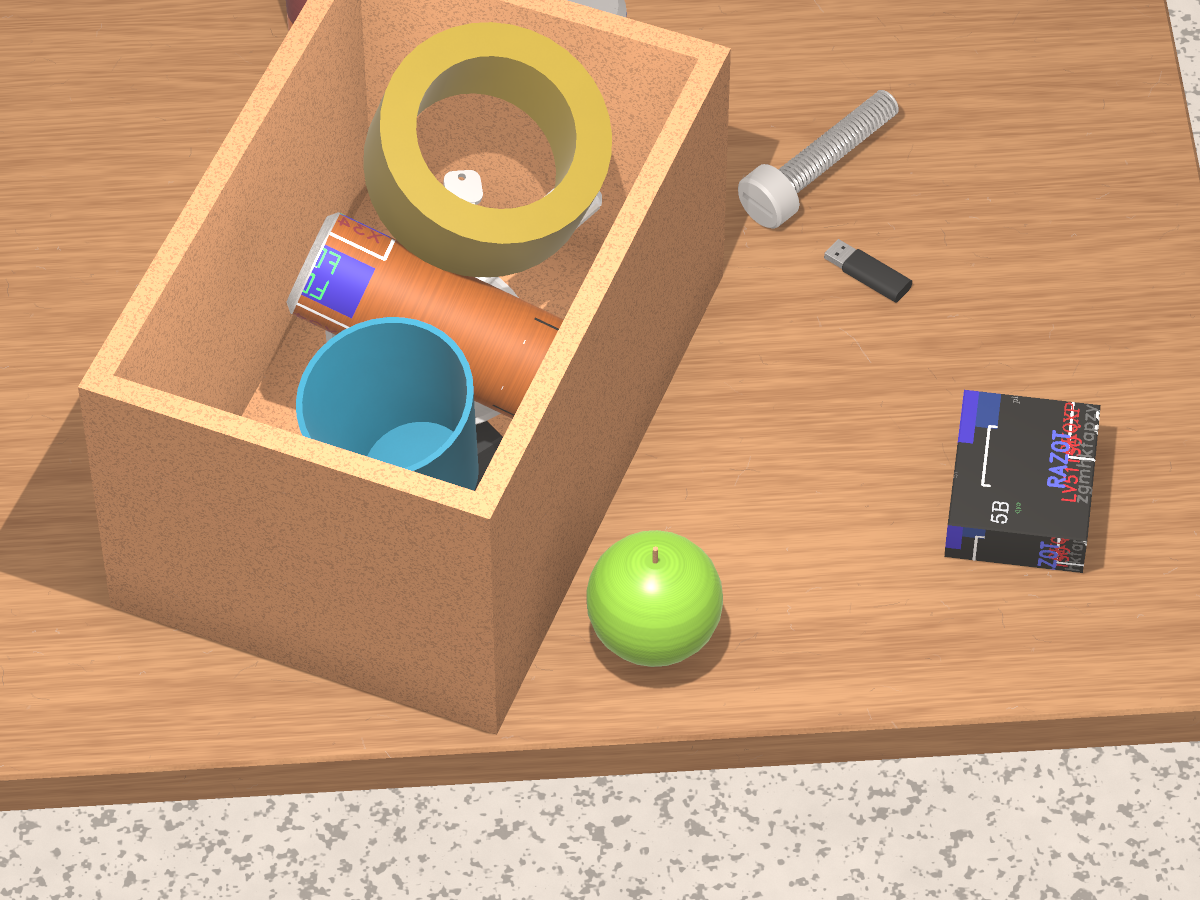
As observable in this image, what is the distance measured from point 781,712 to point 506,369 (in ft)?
0.68

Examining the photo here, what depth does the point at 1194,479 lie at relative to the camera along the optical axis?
2.20 meters

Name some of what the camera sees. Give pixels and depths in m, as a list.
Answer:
- bolt [783,184]: 2.282 m
- can [414,288]: 2.113 m

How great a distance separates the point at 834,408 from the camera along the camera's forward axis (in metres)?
2.23

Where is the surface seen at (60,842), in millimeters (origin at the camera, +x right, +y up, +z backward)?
(-359, -261, -2998)

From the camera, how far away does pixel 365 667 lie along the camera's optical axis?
2112 millimetres

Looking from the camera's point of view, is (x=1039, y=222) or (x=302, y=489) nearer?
(x=302, y=489)

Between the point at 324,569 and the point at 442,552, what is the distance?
0.243 feet

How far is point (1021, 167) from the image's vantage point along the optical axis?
232.7 cm

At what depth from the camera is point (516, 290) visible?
2273 mm

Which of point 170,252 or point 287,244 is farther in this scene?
point 287,244

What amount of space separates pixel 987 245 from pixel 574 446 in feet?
1.02

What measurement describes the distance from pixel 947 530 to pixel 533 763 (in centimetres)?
22.9

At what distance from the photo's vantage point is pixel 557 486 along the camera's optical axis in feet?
6.82

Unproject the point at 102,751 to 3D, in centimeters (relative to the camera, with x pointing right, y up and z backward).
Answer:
(-23.3, -14.1, -210.8)

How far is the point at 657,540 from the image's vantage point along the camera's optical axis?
2.11 m

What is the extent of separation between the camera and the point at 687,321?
223.6 centimetres

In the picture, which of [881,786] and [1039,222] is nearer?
[1039,222]
